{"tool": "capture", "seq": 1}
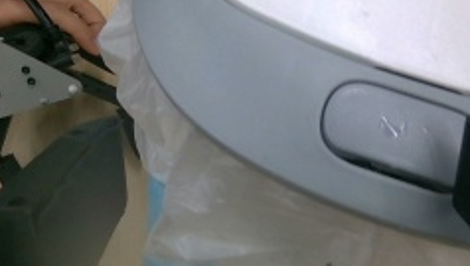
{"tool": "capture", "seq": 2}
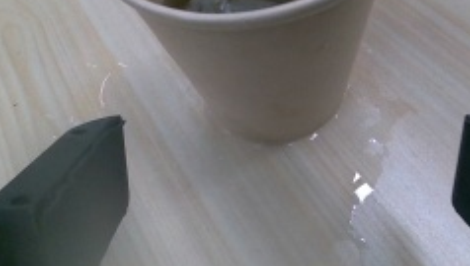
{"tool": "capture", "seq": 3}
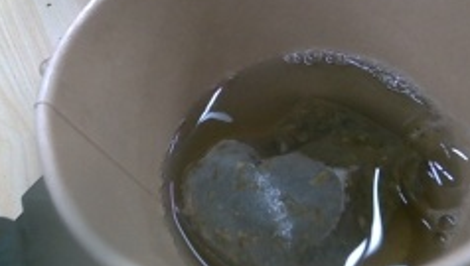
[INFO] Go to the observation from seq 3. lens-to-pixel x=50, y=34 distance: 21.0 centimeters.
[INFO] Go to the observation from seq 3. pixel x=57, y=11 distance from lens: 22.0 centimeters.
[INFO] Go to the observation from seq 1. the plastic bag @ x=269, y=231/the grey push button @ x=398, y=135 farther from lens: The plastic bag.
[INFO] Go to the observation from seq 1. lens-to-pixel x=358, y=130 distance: 10.5 centimeters.
